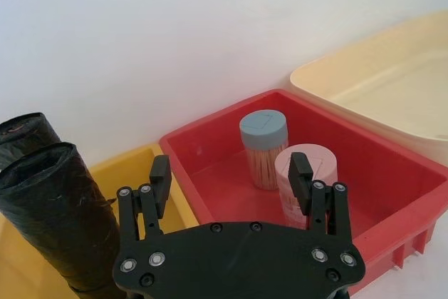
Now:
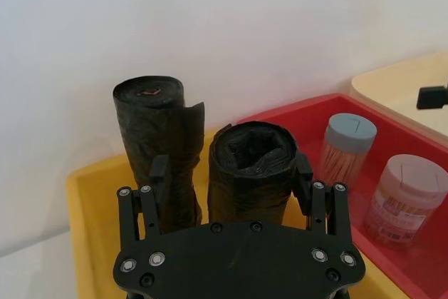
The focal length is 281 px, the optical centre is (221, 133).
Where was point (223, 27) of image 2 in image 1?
[111, 55]
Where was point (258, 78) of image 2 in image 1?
[171, 92]
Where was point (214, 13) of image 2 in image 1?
[96, 45]
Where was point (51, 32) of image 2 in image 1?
out of view
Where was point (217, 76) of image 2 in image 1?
[123, 99]
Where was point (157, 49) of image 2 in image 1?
[50, 88]
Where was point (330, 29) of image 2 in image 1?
[244, 29]
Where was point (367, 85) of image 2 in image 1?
[315, 74]
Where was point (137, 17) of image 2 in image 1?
[19, 65]
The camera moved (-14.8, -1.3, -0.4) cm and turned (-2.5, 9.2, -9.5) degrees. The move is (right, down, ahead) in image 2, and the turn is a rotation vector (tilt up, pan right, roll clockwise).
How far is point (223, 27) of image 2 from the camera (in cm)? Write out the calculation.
Match in image 1: (111, 55)
Lens distortion: small
Corrected for the turn = (111, 55) rotated by (2.5, -9.2, 9.5) degrees = (70, 12)
Disparity in x = 70 − 223 = -153 px
Pixels from centre = 70 − 221 = -151 px
Depth = (focal length × move right − pixels from centre × move ahead) / disparity = (281 × (-14.8) − (-151) × (-0.4)) / (-153) = (-4158.8 − 60.4) / (-153) = -4219.2 / (-153) = 27.6 cm
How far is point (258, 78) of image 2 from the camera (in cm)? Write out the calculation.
Match in image 1: (171, 92)
Lens distortion: small
Corrected for the turn = (171, 92) rotated by (2.5, -9.2, 9.5) degrees = (131, 66)
Disparity in x = 131 − 258 = -127 px
Pixels from centre = 131 − 221 = -90 px
Depth = (focal length × move right − pixels from centre × move ahead) / disparity = (281 × (-14.8) − (-90) × (-0.4)) / (-127) = (-4158.8 − 36) / (-127) = -4194.8 / (-127) = 33.0 cm
